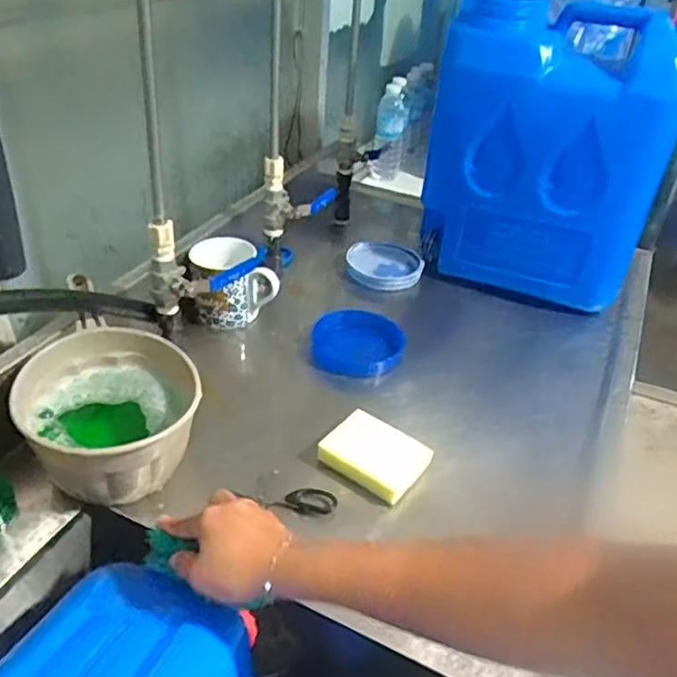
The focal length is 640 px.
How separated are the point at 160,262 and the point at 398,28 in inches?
38.76

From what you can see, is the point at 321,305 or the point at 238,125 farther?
the point at 321,305

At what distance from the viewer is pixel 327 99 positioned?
1215mm

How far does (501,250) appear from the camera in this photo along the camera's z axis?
3.156ft

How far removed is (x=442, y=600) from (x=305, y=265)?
91.0 cm

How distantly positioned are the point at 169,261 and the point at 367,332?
0.300m

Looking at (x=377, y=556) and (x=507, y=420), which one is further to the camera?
(x=507, y=420)

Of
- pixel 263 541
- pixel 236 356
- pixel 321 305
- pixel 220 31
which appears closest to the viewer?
pixel 263 541

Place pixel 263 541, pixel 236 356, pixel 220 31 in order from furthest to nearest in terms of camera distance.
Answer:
pixel 220 31
pixel 236 356
pixel 263 541

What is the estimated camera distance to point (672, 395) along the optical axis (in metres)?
2.144

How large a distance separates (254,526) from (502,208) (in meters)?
0.610

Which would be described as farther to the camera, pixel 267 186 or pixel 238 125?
pixel 238 125

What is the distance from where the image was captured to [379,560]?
43.4 centimetres

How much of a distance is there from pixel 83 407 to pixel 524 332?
603 millimetres

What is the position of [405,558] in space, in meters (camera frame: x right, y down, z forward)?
(0.044, 0.145, 0.426)

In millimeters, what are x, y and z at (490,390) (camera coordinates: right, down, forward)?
(199, 68, 842)

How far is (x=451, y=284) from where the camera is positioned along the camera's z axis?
103.7 cm

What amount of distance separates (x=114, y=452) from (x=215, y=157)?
58.4 cm

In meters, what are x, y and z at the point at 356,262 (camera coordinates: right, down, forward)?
(0.029, -0.123, 1.040)

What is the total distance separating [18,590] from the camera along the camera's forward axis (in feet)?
1.964

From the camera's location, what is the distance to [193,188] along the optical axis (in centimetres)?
98.7

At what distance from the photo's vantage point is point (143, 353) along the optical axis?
2.299 ft

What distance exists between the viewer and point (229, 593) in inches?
18.67
